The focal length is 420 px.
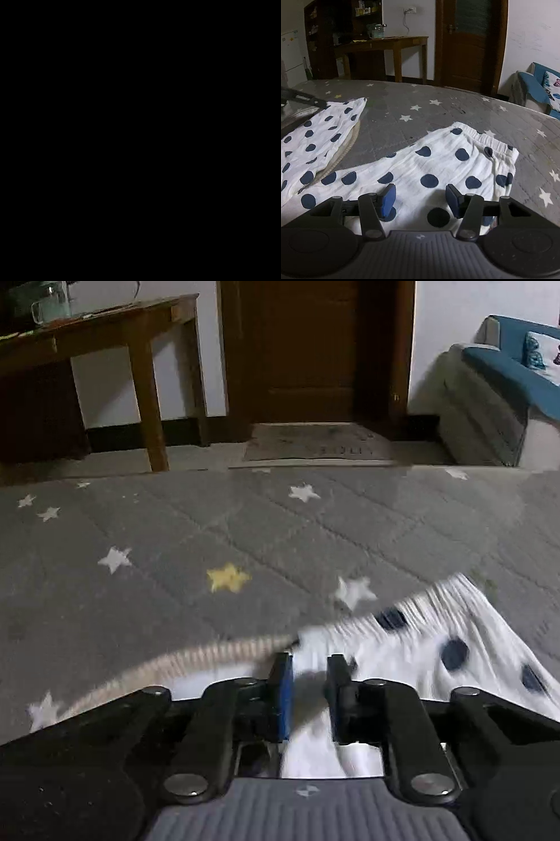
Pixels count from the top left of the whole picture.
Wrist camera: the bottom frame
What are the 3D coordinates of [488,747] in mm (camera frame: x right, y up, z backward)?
(37, -34, -64)

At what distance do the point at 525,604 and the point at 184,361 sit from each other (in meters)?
2.000

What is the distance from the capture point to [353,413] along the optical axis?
2.167 metres

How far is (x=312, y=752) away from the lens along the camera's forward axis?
0.153 metres

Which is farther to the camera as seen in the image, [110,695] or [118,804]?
[110,695]

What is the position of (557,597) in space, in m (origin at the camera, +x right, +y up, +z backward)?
(0.169, -0.023, -0.216)

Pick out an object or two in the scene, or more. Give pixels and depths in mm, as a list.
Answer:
- polka-dot trousers [449,673]: 181 mm

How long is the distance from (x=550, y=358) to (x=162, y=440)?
5.448ft

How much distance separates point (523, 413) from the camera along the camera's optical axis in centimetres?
105.2

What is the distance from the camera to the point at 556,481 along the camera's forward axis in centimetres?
32.9

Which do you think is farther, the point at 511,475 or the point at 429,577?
the point at 511,475

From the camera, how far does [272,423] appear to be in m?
2.220

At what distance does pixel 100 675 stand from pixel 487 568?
0.234 m

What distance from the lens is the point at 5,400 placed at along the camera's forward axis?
1.945 m

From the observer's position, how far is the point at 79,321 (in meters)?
1.016

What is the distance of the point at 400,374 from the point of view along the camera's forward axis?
1803mm

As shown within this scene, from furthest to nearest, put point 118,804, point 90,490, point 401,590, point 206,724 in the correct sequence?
point 90,490, point 401,590, point 206,724, point 118,804

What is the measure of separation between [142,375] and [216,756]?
1.300m
